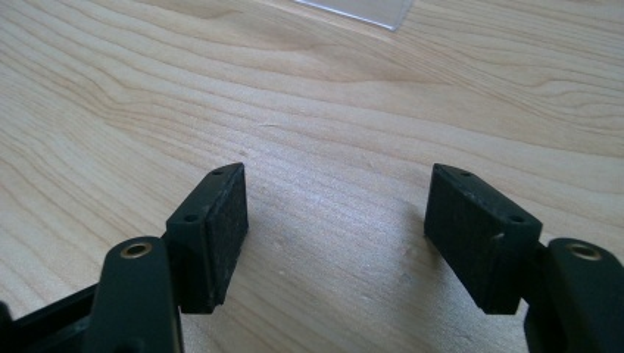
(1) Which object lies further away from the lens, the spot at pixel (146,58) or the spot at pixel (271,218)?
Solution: My answer is the spot at pixel (146,58).
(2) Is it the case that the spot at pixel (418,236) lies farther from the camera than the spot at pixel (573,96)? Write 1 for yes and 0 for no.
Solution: 0
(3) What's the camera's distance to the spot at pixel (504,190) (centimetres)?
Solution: It's roughly 11.8 centimetres from the lens.
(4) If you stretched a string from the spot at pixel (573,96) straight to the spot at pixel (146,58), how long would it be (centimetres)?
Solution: Best guess: 19.6 centimetres.
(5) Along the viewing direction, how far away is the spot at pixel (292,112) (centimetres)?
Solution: The depth is 13.6 centimetres.
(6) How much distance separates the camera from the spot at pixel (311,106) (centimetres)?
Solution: Close to 13.8 centimetres.
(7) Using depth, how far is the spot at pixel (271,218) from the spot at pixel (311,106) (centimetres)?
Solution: Best guess: 5.3 centimetres.
